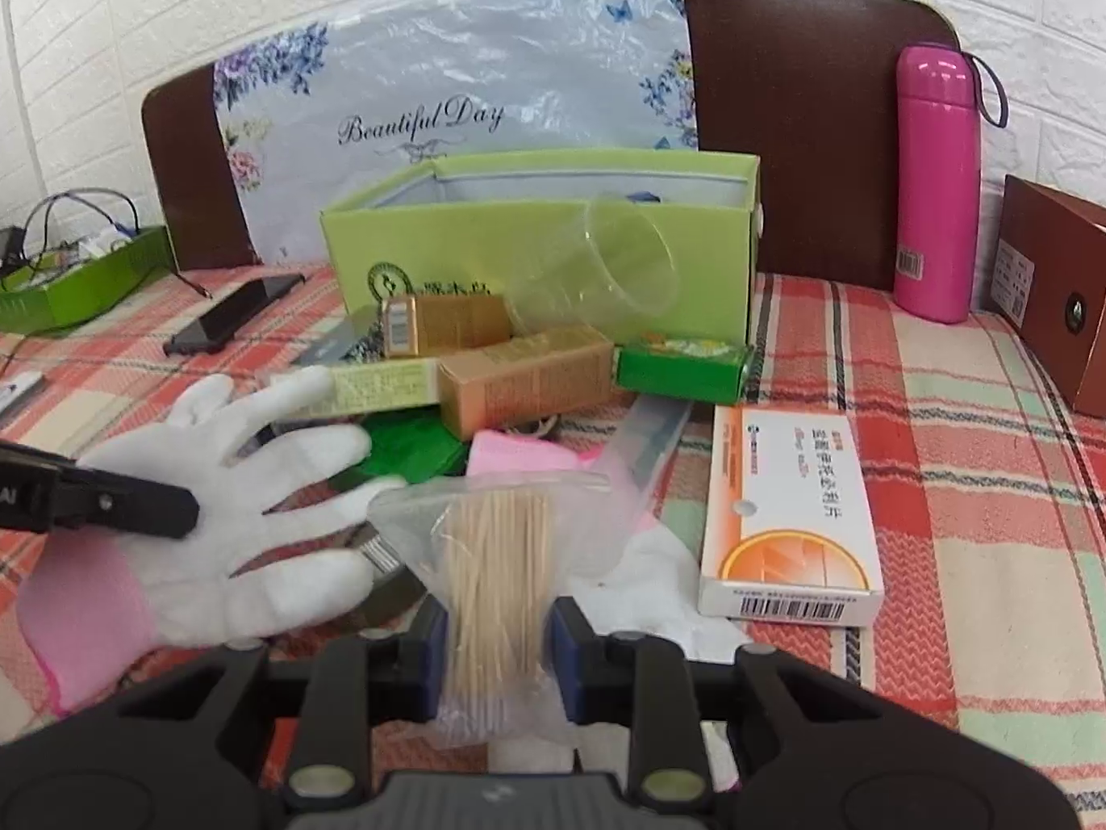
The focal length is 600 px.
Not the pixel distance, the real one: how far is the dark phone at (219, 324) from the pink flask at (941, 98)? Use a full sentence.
A straight line from the dark phone at (219, 324) to the pink flask at (941, 98) would be 22.5 inches long.

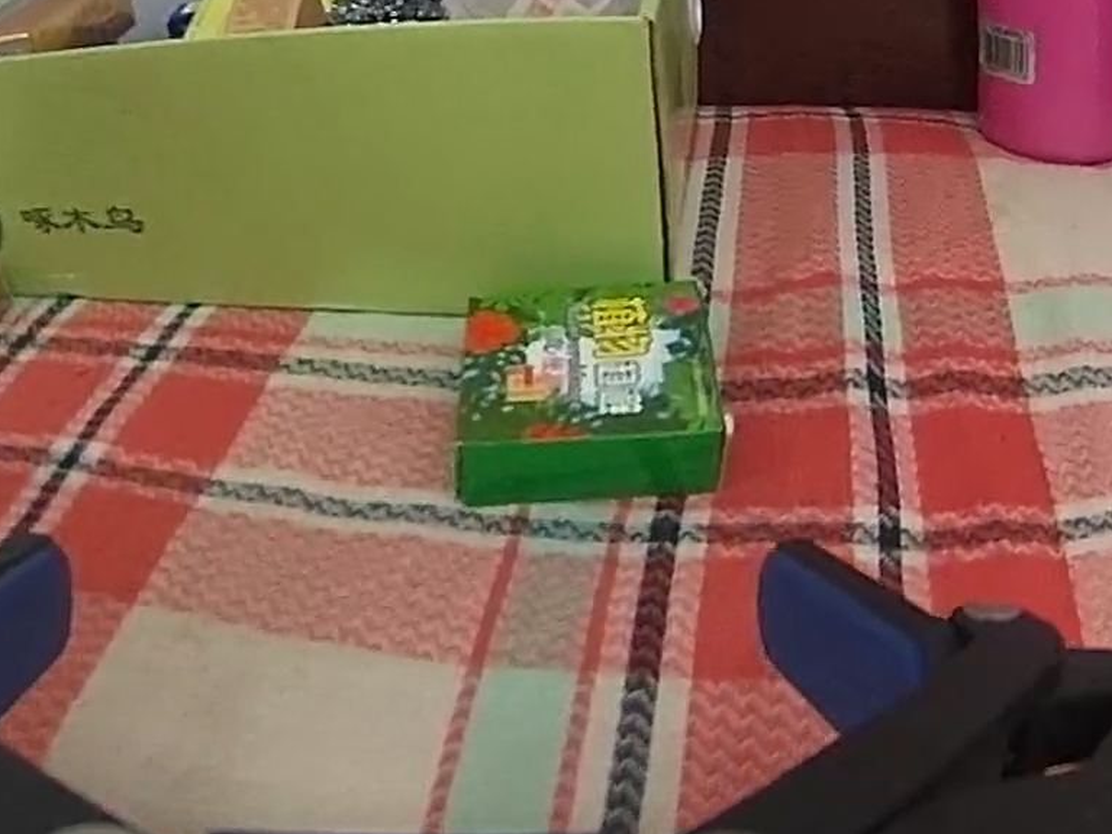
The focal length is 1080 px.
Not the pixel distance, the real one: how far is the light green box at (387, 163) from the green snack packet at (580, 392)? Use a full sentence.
A straight line from the light green box at (387, 163) to the green snack packet at (580, 392) would be 3.2 inches long.

